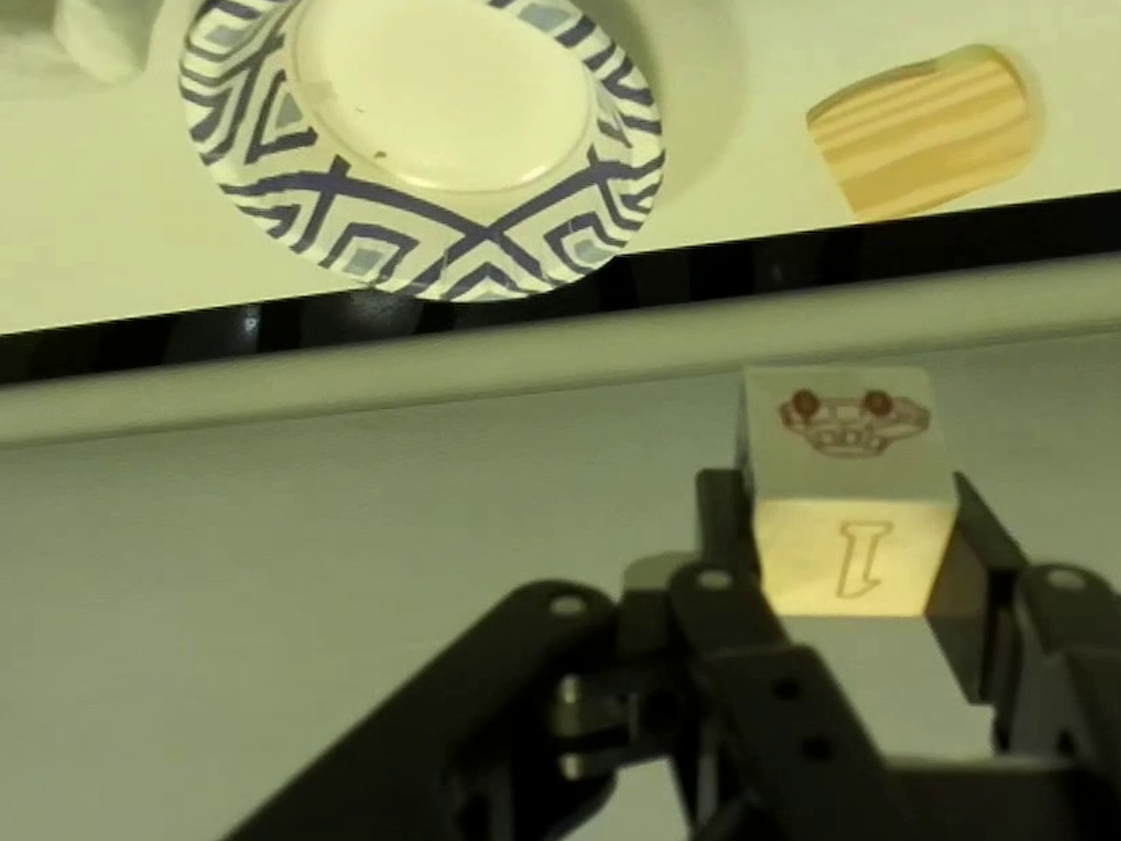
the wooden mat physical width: 7.1 cm
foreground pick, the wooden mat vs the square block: the square block
